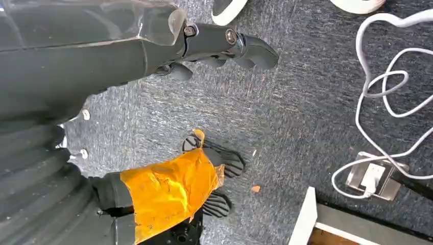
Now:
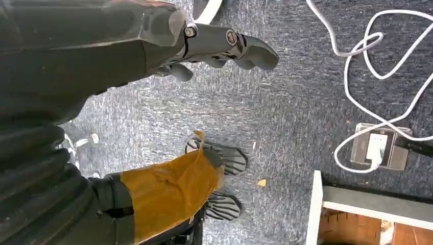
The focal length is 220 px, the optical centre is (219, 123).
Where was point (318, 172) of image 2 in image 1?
[313, 189]
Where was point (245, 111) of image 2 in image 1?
[251, 118]
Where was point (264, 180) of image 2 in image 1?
[258, 187]
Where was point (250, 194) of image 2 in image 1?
[242, 196]
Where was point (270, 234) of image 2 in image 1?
[255, 235]
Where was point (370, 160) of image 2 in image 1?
[364, 187]
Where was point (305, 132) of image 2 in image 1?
[307, 150]
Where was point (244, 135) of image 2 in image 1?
[246, 141]
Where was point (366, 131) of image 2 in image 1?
[366, 161]
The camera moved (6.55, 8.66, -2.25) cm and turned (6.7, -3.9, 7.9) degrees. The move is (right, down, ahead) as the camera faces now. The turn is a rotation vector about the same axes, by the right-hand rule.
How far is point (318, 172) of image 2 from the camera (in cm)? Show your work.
In image 1: (313, 189)
Lens distortion: small
Without the rotation = (313, 189) rotated by (-6.7, 3.9, -7.9) degrees = (346, 205)
Disparity in y = 205 - 172 = 33 px
Pixels from centre = 205 - 123 = 82 px
Depth = (focal length * move down - pixels from centre * move ahead) / disparity = (220 * 8.66 - 82 * (-2.25)) / 33 = (1905.2 - (-184.5)) / 33 = 2089.7 / 33 = 63.3 cm
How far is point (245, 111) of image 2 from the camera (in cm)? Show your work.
In image 1: (251, 118)
Lens distortion: small
Without the rotation = (251, 118) rotated by (-6.7, 3.9, -7.9) degrees = (267, 138)
Disparity in y = 138 - 111 = 27 px
Pixels from centre = 138 - 123 = 15 px
Depth = (focal length * move down - pixels from centre * move ahead) / disparity = (220 * 8.66 - 15 * (-2.25)) / 27 = (1905.2 - (-33.75)) / 27 = 1938.95 / 27 = 71.8 cm
